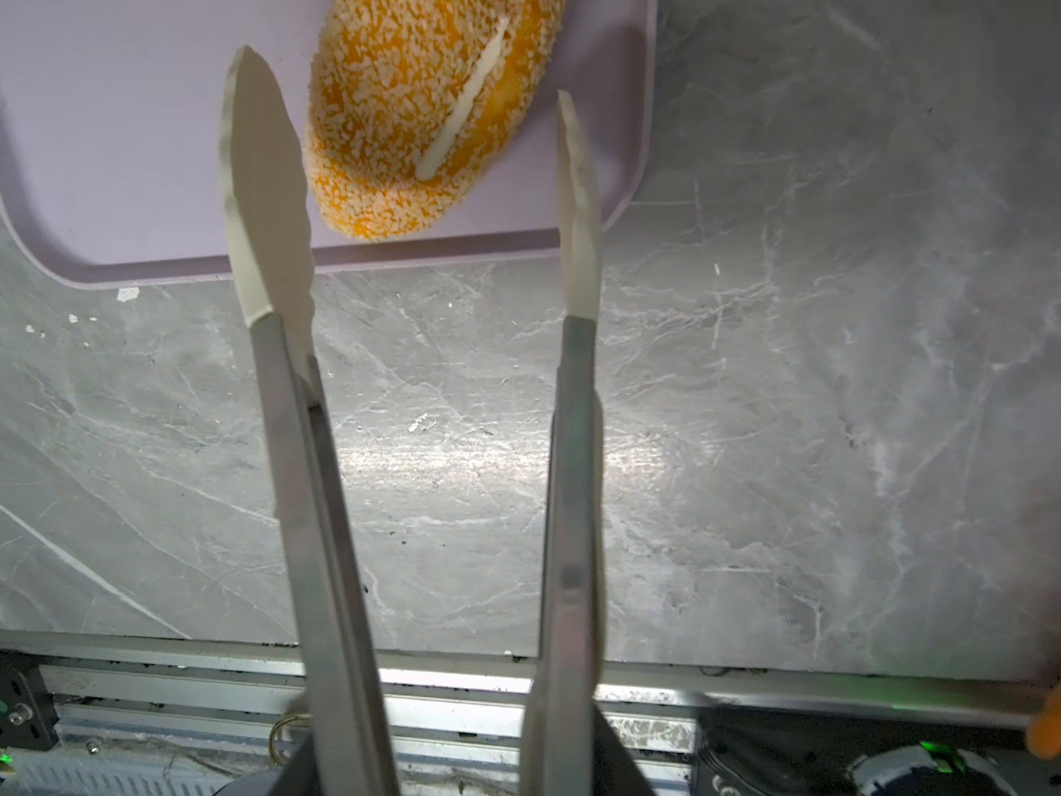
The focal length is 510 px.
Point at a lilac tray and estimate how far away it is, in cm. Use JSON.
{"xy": [91, 85], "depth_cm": 20.7}
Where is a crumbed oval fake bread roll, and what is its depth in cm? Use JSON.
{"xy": [427, 73], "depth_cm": 14.2}
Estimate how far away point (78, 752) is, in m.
0.35
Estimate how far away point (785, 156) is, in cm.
17.9
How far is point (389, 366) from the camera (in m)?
0.23
